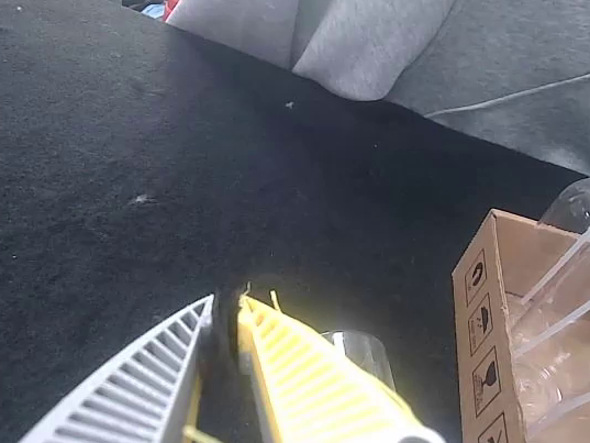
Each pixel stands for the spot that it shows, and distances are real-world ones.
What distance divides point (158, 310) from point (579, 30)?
329 mm

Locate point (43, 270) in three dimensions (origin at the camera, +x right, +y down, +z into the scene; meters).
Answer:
(-0.126, 0.025, 0.246)

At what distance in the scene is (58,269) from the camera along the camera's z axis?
24.9 cm

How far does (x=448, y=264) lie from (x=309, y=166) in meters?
0.12

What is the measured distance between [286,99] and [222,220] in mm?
161

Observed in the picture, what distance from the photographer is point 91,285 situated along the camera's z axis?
24.7cm

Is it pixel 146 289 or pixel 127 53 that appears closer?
pixel 146 289

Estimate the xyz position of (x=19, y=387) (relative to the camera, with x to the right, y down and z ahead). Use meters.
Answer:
(-0.114, 0.069, 0.204)

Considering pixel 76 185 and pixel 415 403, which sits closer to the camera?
pixel 415 403

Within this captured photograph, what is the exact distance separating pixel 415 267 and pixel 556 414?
0.10 m

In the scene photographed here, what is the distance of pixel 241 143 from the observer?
0.36 metres

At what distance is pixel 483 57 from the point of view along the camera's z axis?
1.270 feet

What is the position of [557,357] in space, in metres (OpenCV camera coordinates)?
(0.142, 0.074, 0.279)

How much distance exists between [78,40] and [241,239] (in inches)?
9.86

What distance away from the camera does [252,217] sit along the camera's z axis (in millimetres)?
309

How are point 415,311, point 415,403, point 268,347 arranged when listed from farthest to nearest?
point 415,311 → point 415,403 → point 268,347

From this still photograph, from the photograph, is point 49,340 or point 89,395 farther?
point 49,340

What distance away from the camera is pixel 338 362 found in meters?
0.10

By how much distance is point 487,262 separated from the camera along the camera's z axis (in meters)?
0.27

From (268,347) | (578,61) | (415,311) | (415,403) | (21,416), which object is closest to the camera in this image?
(268,347)

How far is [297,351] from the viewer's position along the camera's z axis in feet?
0.37

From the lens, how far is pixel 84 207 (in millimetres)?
283

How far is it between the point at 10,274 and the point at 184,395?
182mm
